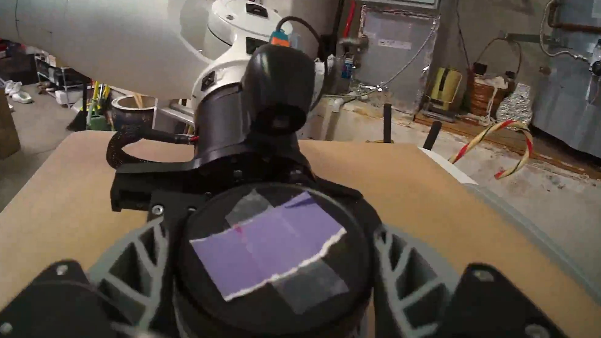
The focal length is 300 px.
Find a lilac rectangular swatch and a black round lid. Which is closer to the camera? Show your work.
Lilac rectangular swatch: pixel (293, 234), depth ~ 9.7 cm
Black round lid: pixel (260, 312), depth ~ 7.6 cm
Depths: 7.6 < 9.7
Closer: black round lid
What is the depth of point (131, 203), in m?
0.152
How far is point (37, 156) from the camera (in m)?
1.760
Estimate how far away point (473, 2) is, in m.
1.496
